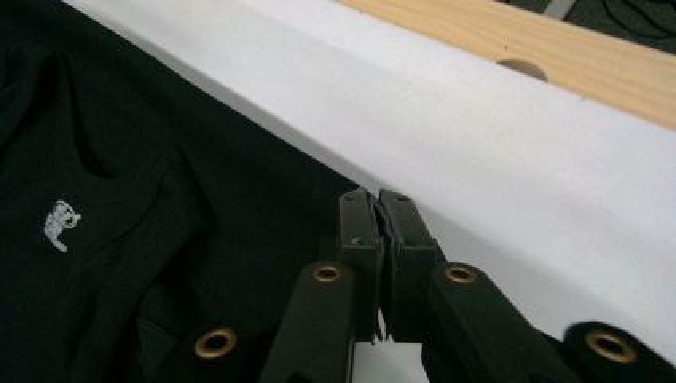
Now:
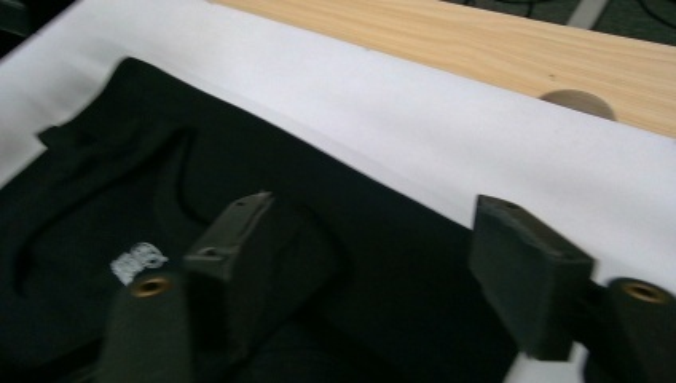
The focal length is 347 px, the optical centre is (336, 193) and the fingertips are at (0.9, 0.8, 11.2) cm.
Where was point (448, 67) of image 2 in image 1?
[426, 34]
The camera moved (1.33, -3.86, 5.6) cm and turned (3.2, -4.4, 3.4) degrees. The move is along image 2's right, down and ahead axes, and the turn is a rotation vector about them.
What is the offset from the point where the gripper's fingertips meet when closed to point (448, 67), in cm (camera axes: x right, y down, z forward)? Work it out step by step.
Match in image 1: (426, 34)
Lens distortion: small, but the shift is too small to rely on once the turn is undone
Depth ≈ 27.3 cm
Right of the camera = (x - centre x) × depth / focal length = (448 - 336) × 27.3 / 347 = 8.8 cm
Down from the camera = (y - centre y) × depth / focal length = (67 - 193) × 27.3 / 347 = -9.9 cm
Offset = (right, down, depth) - fingertips = (8.8, -9.9, 27.3) - (0.9, 0.8, 11.2) = (7.9, -10.7, 16.1) cm
Between the fingers? no
